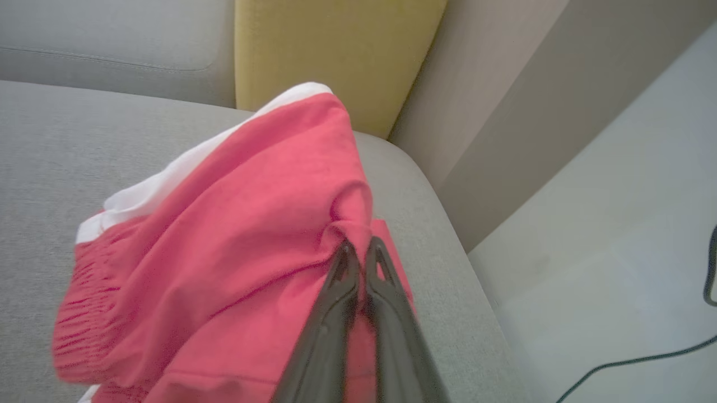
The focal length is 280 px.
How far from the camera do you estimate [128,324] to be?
12.6cm

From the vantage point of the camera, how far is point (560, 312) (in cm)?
50.1

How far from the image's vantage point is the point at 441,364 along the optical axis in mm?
250

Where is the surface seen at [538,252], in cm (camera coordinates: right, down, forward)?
(35.8, 5.8, 54.4)

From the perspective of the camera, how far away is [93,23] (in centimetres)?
41.9

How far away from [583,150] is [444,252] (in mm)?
351

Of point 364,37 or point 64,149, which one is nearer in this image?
point 64,149

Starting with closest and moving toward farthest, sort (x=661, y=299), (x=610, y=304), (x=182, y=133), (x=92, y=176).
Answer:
(x=92, y=176) → (x=182, y=133) → (x=661, y=299) → (x=610, y=304)

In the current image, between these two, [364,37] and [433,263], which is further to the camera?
[364,37]

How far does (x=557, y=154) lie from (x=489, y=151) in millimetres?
138

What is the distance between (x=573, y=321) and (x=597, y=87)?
384 mm

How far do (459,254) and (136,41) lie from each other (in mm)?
610

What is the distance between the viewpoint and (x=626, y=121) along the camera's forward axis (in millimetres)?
412

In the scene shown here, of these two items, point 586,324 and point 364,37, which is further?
point 586,324

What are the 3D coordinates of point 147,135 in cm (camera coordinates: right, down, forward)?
(-22.2, -9.2, 28.2)

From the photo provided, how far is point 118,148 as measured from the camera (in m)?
0.257

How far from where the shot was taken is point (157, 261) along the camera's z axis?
122 millimetres

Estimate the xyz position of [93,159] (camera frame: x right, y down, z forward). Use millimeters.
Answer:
(-240, -58, 240)

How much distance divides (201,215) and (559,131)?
0.520m

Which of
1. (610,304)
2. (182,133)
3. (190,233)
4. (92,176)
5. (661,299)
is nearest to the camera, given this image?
(190,233)

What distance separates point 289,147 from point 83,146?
0.257m

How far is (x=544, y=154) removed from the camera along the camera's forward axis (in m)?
0.468

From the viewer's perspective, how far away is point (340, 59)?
1.414ft
